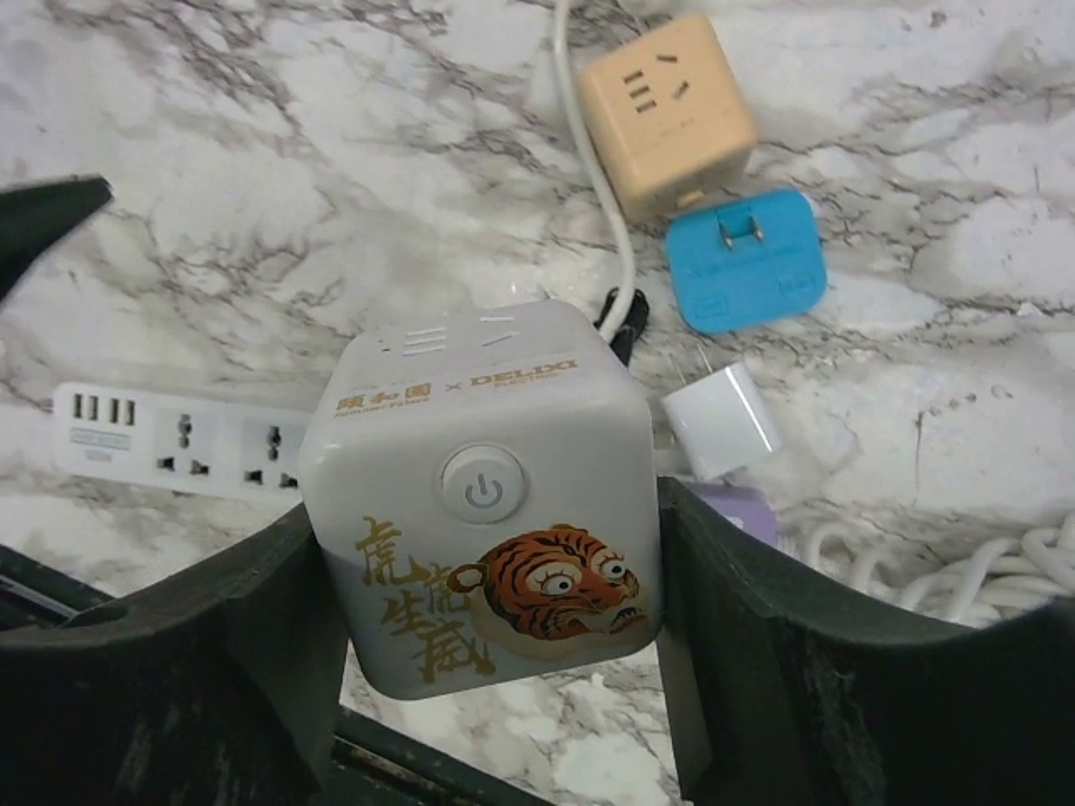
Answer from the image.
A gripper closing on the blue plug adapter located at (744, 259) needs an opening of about 65 mm.
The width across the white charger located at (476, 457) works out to 56 mm.
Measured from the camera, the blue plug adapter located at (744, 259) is 290 mm away.
